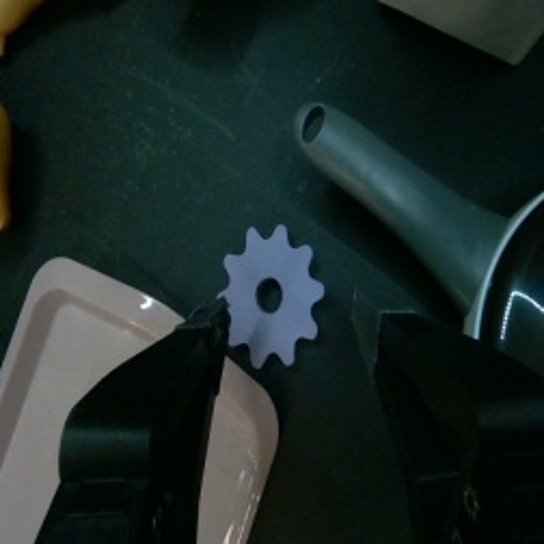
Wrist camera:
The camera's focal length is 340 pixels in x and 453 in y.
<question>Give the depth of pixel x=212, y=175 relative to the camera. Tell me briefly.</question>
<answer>About 186 mm from the camera.</answer>
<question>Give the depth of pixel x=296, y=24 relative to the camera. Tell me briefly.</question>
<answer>About 184 mm from the camera.</answer>
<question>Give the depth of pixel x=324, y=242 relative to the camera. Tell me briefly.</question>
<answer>About 174 mm from the camera.</answer>
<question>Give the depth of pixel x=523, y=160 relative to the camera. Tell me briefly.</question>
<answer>About 159 mm from the camera.</answer>
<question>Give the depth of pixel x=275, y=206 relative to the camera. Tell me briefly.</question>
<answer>About 179 mm from the camera.</answer>
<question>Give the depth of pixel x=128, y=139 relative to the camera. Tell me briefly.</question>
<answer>About 196 mm from the camera.</answer>
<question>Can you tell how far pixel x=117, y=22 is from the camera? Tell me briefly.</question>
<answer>Looks like 203 mm.</answer>
